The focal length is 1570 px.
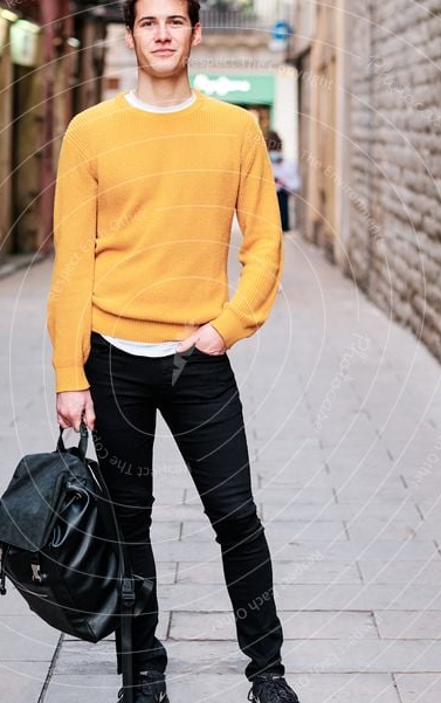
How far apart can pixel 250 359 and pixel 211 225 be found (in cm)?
755

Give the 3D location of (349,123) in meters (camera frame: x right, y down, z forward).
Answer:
(1.59, -2.83, 19.62)

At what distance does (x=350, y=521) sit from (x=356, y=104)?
41.4ft

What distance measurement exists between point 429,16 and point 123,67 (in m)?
26.2

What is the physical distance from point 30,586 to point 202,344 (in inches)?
28.7

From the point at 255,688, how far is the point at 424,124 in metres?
8.60

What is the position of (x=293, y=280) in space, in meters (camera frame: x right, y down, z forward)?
(0.85, -0.84, 18.56)

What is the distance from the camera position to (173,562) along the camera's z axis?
5764 mm

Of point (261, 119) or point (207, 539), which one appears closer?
point (207, 539)

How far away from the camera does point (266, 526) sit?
6321mm

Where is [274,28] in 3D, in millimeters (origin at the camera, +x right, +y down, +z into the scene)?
(976, -5868, 28768)

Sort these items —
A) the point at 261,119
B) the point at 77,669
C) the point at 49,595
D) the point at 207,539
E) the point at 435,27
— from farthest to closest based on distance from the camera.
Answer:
1. the point at 261,119
2. the point at 435,27
3. the point at 207,539
4. the point at 77,669
5. the point at 49,595

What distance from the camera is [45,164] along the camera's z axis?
937 inches

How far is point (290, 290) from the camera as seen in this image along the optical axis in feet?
56.2

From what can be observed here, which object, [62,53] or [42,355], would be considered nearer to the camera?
[42,355]

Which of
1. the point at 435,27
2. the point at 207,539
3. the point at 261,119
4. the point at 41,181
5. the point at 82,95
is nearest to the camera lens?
the point at 207,539

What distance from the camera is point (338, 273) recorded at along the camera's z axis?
64.5 feet

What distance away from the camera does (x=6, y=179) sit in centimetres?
1990

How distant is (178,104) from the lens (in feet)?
12.6

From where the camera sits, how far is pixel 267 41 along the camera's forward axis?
4008cm

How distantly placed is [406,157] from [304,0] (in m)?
15.3

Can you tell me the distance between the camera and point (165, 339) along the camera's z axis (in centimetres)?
389
